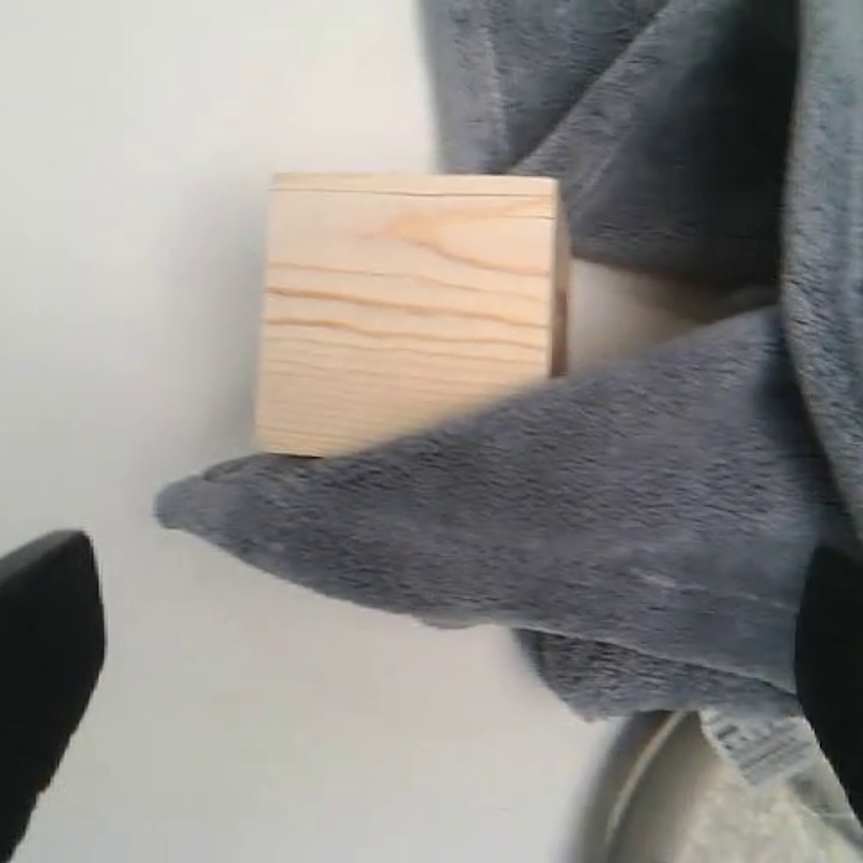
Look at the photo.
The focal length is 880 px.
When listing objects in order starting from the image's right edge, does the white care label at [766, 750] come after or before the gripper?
Before.
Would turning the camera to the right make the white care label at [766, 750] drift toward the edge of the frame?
No.
